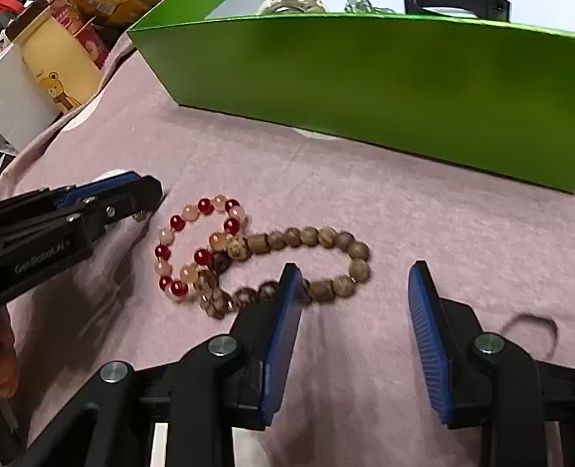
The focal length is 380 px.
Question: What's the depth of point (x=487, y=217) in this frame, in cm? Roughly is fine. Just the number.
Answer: 13

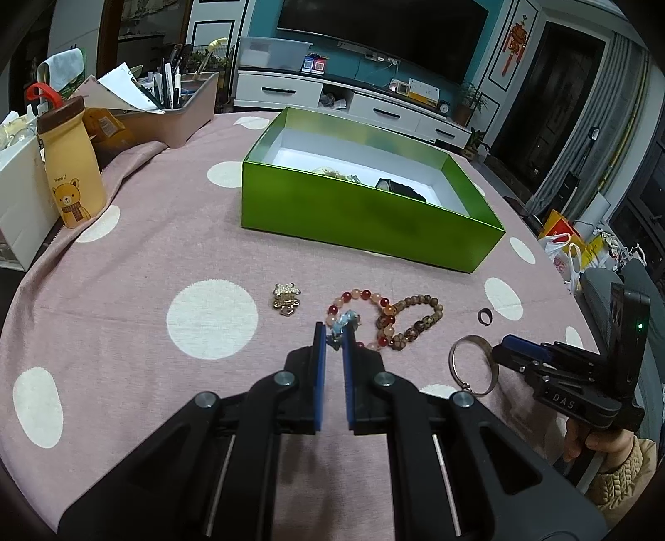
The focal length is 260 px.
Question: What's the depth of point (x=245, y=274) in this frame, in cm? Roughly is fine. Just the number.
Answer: 21

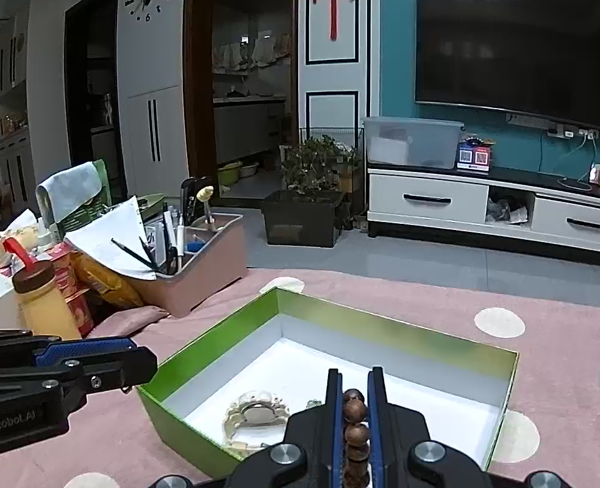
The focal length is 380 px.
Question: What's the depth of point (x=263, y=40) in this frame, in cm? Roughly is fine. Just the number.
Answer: 382

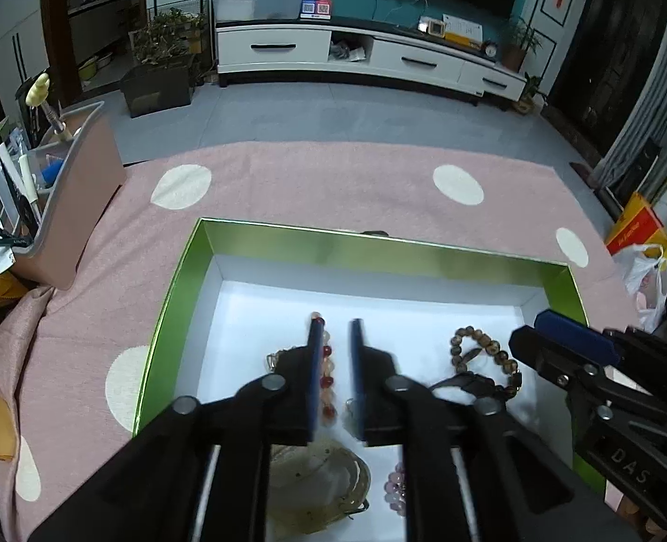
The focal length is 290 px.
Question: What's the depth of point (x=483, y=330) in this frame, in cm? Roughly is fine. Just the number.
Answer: 22

